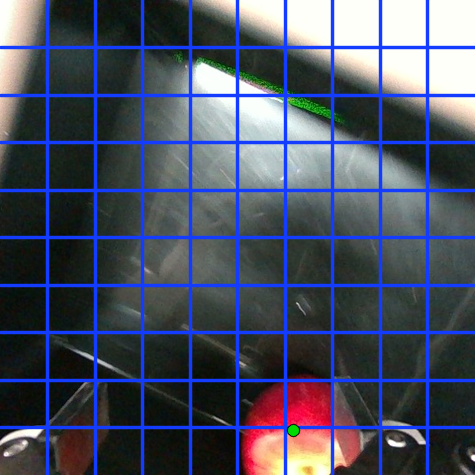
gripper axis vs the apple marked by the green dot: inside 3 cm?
Nope
